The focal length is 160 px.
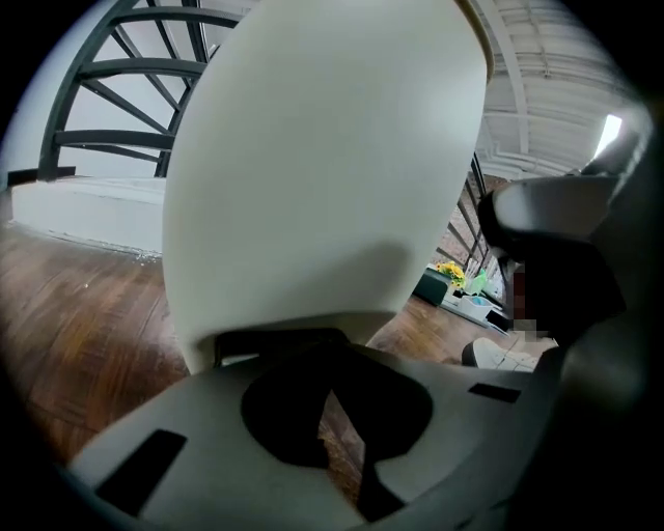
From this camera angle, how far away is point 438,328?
424mm

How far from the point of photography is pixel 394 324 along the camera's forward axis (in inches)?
14.59

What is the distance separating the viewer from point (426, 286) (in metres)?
0.63

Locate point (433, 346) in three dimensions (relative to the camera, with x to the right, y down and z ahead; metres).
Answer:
(0.244, 0.204, 0.318)

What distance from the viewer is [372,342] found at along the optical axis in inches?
10.84

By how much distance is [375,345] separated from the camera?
10.56 inches

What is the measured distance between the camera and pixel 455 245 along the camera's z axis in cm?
349.3

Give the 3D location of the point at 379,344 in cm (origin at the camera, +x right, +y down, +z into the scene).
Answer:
(8.9, 15.7, 27.5)

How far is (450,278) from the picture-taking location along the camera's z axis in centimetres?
77.9

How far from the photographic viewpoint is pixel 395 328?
0.35m

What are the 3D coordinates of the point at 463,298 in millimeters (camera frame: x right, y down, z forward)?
(683, 181, 673)

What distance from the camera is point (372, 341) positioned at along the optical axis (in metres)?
0.28
